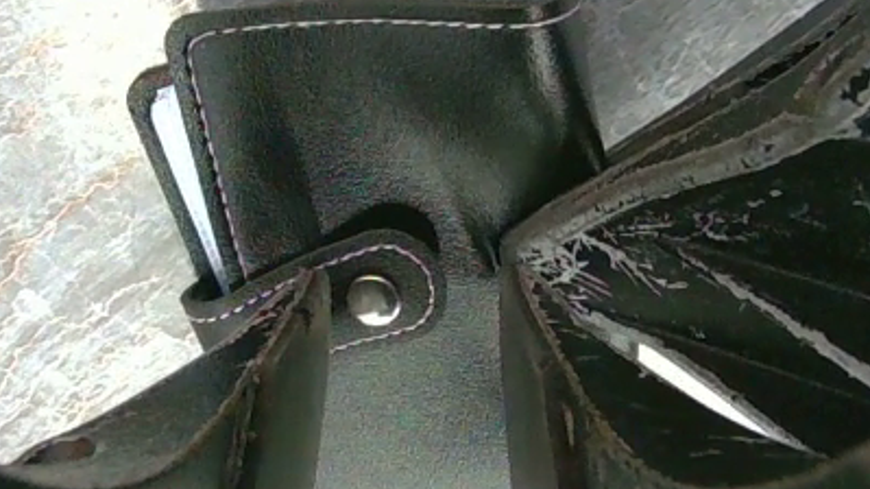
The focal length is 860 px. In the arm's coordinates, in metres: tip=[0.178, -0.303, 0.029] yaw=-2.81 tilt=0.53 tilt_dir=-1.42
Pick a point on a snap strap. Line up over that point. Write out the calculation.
Snap strap: pixel (365, 297)
Going straight down, the gripper lands at: (409, 292)
Gap right in the picture ~ -0.008 m
Gap up in the picture ~ -0.001 m
Picture right, in the arm's axes = (cos(yaw), sin(yaw)) = (cos(-2.81), sin(-2.81)) = (-0.946, -0.326)
Picture up, in the arm's axes = (-sin(yaw), cos(yaw)) = (0.326, -0.946)
Move = gap right * picture right + gap up * picture up = -0.008 * (-0.946, -0.326) + (-0.001) * (0.326, -0.946) = (0.007, 0.004) m
Target = tip + move = (0.178, -0.303) + (0.007, 0.004) = (0.185, -0.299) m
Distance to move = sqrt(0.007**2 + 0.004**2) = 0.008 m
Lined up before the move (within 0.02 m)? 0.008 < 0.02, so yes
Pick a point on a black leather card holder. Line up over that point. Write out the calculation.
Black leather card holder: pixel (365, 123)
Going straight down, the gripper lands at: (409, 292)
Gap right in the picture ~ -0.007 m
Gap up in the picture ~ 0.032 m
Picture right, in the arm's axes = (cos(yaw), sin(yaw)) = (cos(-2.81), sin(-2.81)) = (-0.946, -0.326)
Picture up, in the arm's axes = (-sin(yaw), cos(yaw)) = (0.326, -0.946)
Move = gap right * picture right + gap up * picture up = -0.007 * (-0.946, -0.326) + 0.032 * (0.326, -0.946) = (0.017, -0.028) m
Target = tip + move = (0.178, -0.303) + (0.017, -0.028) = (0.195, -0.331) m
Distance to move = sqrt(0.017**2 + (-0.028)**2) = 0.033 m
Lined up before the move (within 0.02 m)? 0.033 >= 0.02, so no
